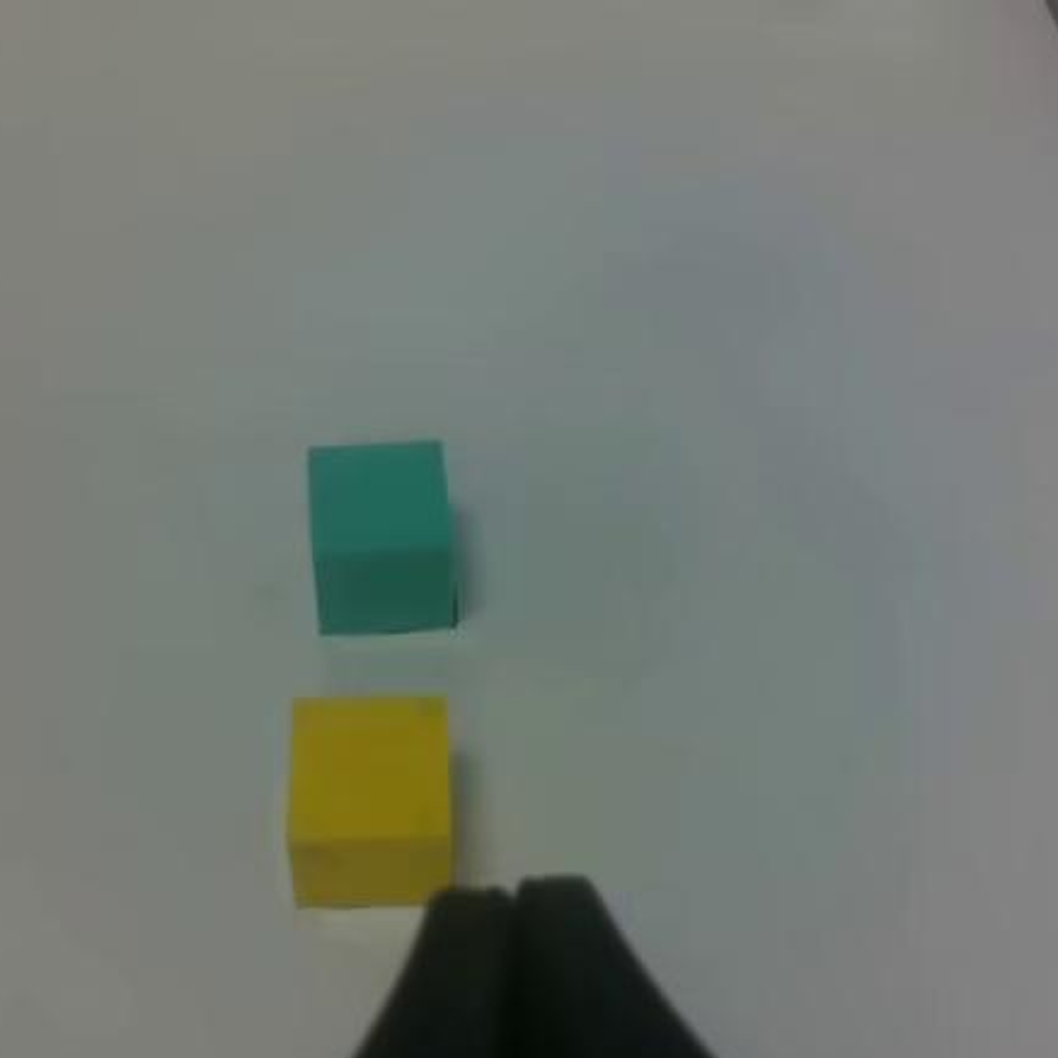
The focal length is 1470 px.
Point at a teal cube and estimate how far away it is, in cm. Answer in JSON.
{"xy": [381, 514], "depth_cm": 41.9}
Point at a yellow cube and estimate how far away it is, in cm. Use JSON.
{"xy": [369, 809], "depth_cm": 36.1}
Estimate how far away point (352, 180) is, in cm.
57.9
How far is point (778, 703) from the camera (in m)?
0.43
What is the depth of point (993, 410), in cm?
50.8
